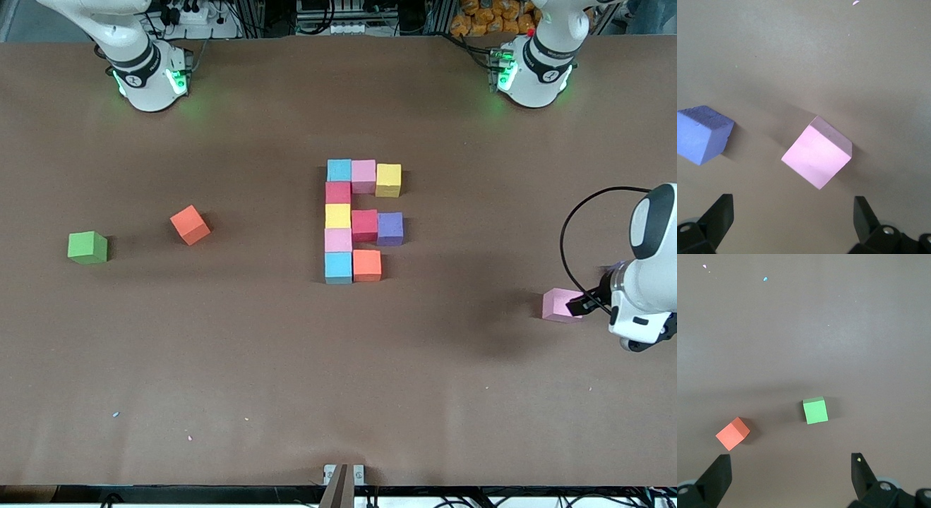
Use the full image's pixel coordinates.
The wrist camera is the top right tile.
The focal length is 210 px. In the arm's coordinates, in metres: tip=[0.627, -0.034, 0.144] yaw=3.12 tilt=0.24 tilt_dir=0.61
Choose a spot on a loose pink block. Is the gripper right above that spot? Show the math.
Loose pink block: at (818, 153)
Where the gripper would land: (812, 163)
Offset right in the image ≈ 0.007 m
Offset up in the image ≈ 0.013 m
Image right, in the arm's axes = (cos(yaw), sin(yaw)) = (cos(3.12), sin(3.12)) = (-1.000, 0.022)
Image up, in the arm's axes = (-sin(yaw), cos(yaw)) = (-0.022, -1.000)
Move = offset right × image right + offset up × image up = 0.007 × (-1.000, 0.022) + 0.013 × (-0.022, -1.000) = (-0.007, -0.013) m
Goal = tip + move = (0.627, -0.034) + (-0.007, -0.013) = (0.620, -0.047) m
Distance to move = √((-0.007)² + (-0.013)²) = 0.015 m
Lined up (within 0.02 m)? 0.015 < 0.02, so yes
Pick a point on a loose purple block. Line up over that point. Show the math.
Loose purple block: at (698, 135)
Where the gripper would land: (812, 163)
Offset right in the image ≈ -0.156 m
Offset up in the image ≈ 0.029 m
Image right, in the arm's axes = (cos(yaw), sin(yaw)) = (cos(3.12), sin(3.12)) = (-1.000, 0.022)
Image up, in the arm's axes = (-sin(yaw), cos(yaw)) = (-0.022, -1.000)
Move = offset right × image right + offset up × image up = -0.156 × (-1.000, 0.022) + 0.029 × (-0.022, -1.000) = (0.155, -0.032) m
Goal = tip + move = (0.627, -0.034) + (0.155, -0.032) = (0.782, -0.066) m
Distance to move = √(0.155² + (-0.032)²) = 0.158 m
Already lined up (within 0.02 m)? 0.158 ≥ 0.02, so no
